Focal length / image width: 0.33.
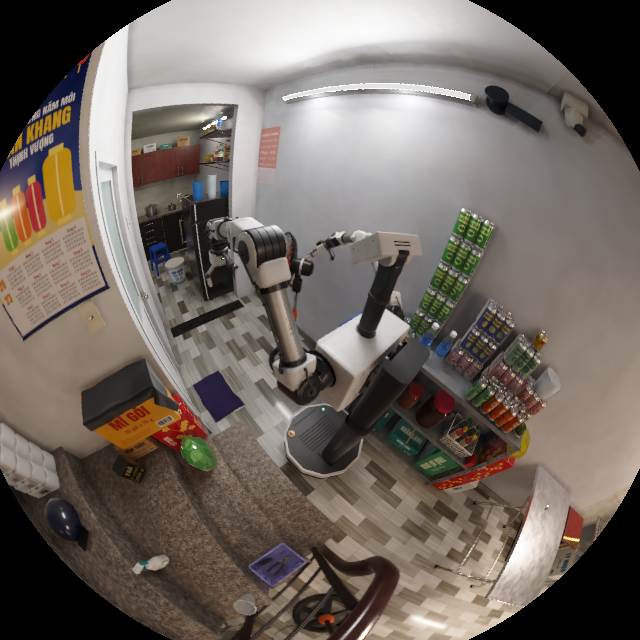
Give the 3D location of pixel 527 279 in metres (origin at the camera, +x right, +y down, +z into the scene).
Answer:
(0.982, -0.192, 0.650)

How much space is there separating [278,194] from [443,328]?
174.6 centimetres

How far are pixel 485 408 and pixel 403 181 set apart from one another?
125.2 cm

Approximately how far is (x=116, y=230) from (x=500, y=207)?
6.418 feet

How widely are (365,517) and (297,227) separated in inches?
94.81

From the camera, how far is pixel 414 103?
24.33 inches

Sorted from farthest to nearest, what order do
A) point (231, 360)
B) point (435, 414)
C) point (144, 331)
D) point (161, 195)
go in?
point (161, 195)
point (231, 360)
point (435, 414)
point (144, 331)

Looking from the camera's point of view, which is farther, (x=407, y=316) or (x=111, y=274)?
(x=407, y=316)

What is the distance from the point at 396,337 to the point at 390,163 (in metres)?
0.983

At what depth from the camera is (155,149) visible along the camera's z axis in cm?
206.3

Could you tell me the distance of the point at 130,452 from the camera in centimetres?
61.9

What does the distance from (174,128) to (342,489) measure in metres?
5.315

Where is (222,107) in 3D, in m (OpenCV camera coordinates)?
(-1.173, -2.557, 1.432)

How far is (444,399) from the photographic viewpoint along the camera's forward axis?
1.035 m

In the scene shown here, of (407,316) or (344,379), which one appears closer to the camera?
(344,379)

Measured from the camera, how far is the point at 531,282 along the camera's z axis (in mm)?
637

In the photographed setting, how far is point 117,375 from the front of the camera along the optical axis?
0.564m

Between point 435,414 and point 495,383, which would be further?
point 435,414

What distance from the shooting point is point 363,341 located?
62.6 cm

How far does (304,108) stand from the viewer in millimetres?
1060

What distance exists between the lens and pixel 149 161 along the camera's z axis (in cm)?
211.5

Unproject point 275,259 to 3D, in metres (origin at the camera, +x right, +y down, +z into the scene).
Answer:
(-0.095, -0.129, 0.435)

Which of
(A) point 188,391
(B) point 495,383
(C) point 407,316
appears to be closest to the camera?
(B) point 495,383
